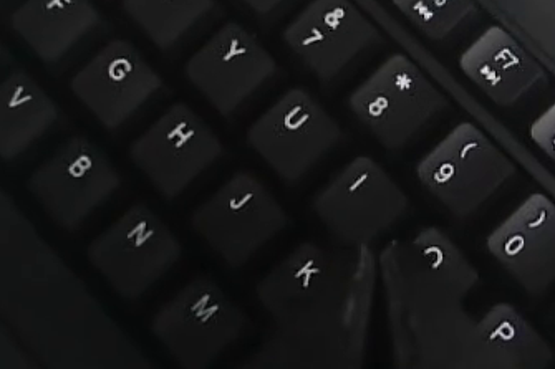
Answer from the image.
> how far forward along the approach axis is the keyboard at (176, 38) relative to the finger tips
Something like 6.0 cm.
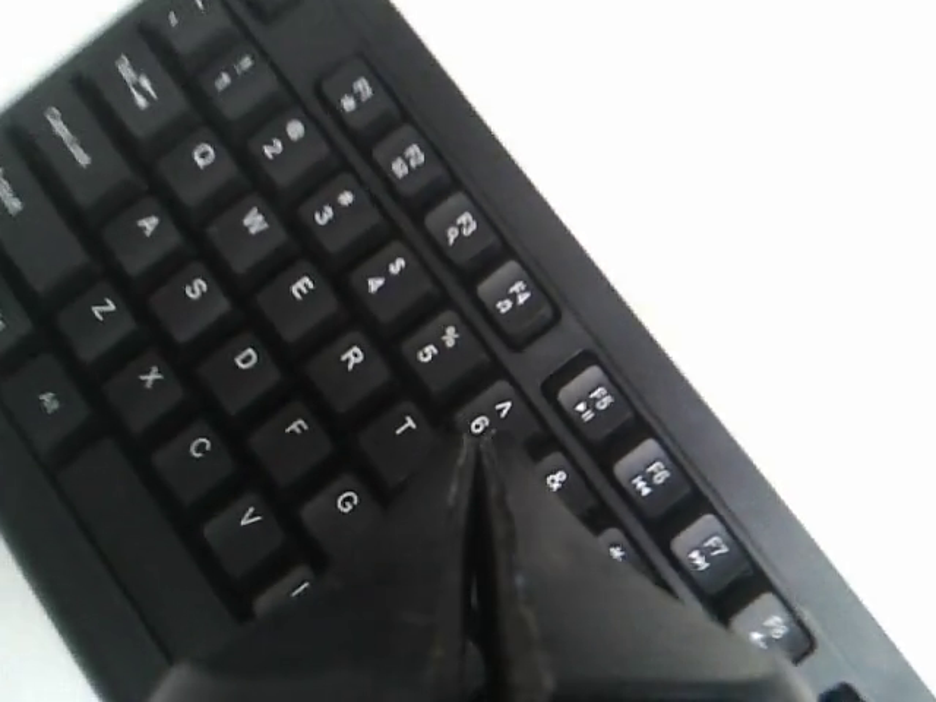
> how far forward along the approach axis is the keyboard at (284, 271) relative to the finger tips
Something like 5.4 cm.
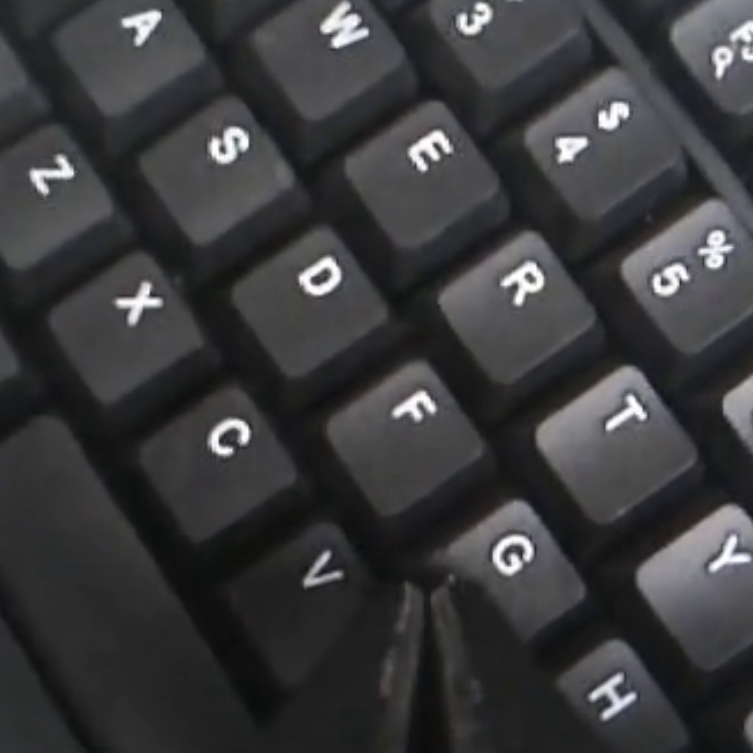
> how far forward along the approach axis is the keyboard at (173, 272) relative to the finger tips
Something like 2.9 cm.
